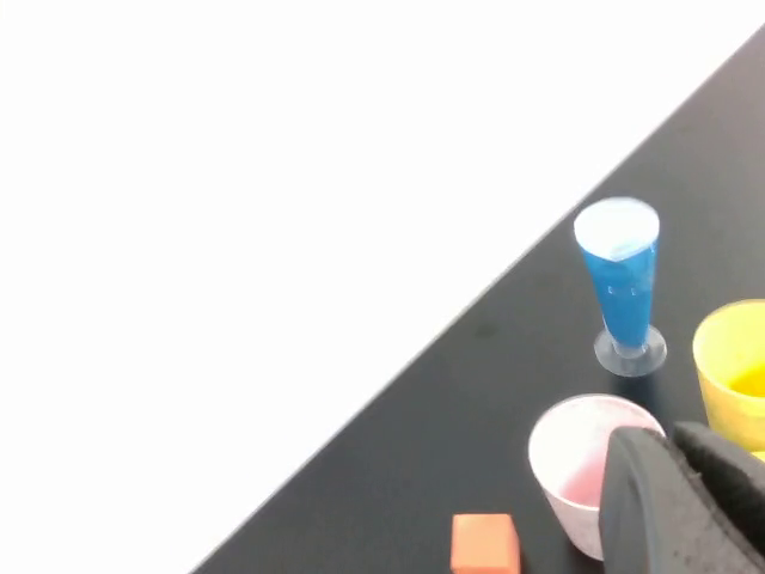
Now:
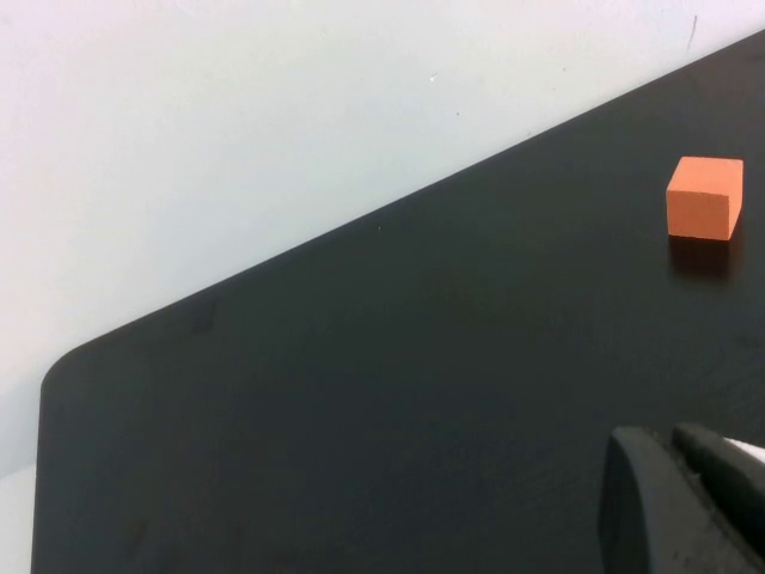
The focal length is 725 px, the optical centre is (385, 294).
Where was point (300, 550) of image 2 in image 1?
out of view
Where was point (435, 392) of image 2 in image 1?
out of view
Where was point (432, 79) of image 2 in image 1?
[190, 449]
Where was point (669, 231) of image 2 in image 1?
out of view
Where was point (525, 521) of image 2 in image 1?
out of view
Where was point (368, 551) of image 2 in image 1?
out of view
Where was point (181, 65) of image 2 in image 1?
out of view
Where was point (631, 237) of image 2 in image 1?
out of view
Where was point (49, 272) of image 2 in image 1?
out of view
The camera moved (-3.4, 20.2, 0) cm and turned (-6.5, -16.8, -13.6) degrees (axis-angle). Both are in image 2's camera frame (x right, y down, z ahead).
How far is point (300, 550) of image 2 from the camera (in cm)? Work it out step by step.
In image 1: out of view, so can't triangulate
Estimated depth ~ 37.8 cm
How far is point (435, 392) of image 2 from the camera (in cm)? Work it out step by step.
In image 1: out of view, so can't triangulate
Estimated depth ~ 43.6 cm
